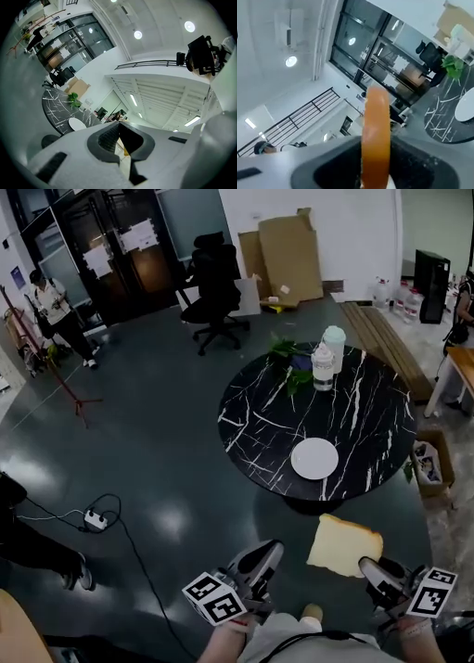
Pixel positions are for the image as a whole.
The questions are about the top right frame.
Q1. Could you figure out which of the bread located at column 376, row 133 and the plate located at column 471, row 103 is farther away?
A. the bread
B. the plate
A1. B. the plate

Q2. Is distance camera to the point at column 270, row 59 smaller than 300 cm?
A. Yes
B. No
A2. B. No

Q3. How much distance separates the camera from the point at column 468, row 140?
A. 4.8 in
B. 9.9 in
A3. B. 9.9 in

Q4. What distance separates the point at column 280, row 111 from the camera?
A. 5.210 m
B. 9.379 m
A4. A. 5.210 m

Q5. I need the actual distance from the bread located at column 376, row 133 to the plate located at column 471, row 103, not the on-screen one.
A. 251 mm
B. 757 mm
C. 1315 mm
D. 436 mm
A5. D. 436 mm

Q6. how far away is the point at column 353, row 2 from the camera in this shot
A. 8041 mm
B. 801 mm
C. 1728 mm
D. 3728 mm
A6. D. 3728 mm

